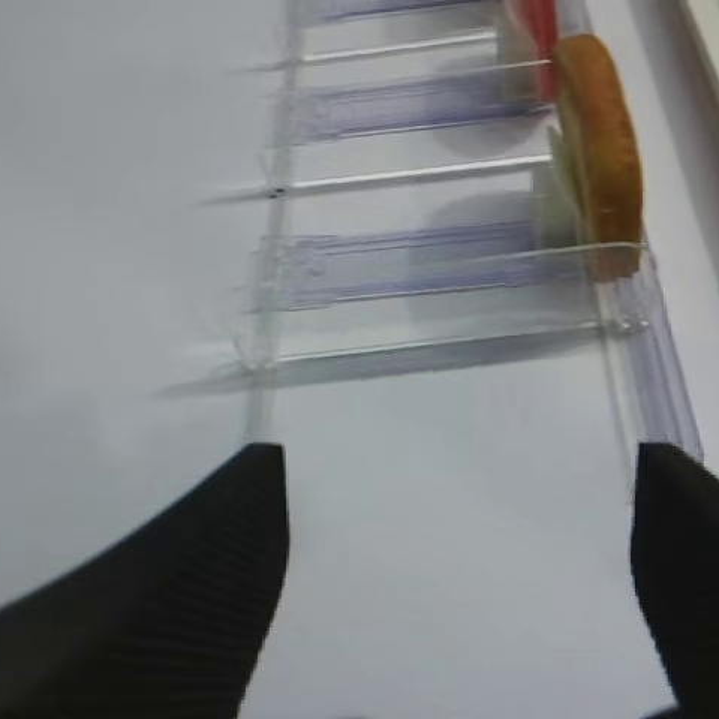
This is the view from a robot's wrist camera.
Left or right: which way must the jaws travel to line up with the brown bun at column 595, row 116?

Right!

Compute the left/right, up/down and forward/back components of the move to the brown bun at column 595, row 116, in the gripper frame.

Right 5.0 centimetres / up 4.4 centimetres / forward 16.9 centimetres

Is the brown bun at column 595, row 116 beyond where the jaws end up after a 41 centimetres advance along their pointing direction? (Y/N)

N

